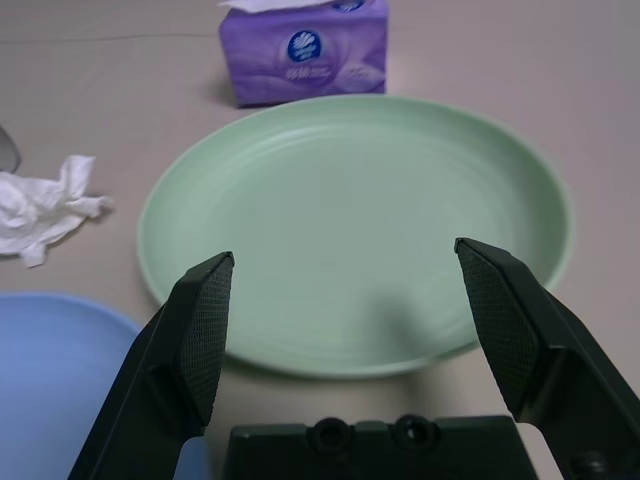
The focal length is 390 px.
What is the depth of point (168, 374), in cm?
8.0
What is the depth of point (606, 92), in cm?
29.7
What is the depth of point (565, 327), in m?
0.078
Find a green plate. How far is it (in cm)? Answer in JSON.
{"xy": [350, 229], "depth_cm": 21.1}
